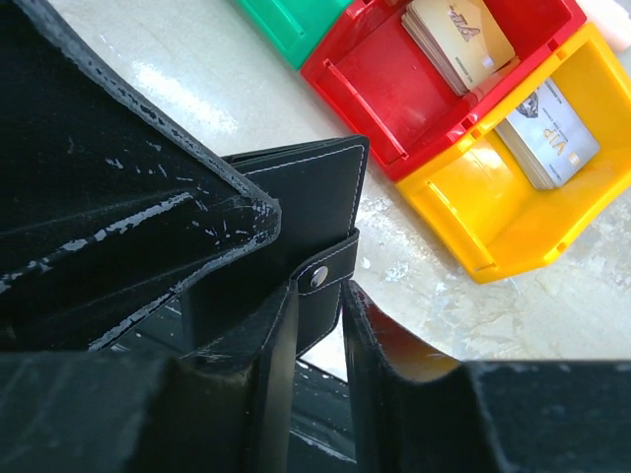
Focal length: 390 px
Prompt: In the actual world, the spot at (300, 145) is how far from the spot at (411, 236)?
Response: approximately 25.0 centimeters

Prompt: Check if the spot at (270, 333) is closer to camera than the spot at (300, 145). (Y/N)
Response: Y

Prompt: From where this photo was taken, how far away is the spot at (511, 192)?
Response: approximately 36.9 centimeters

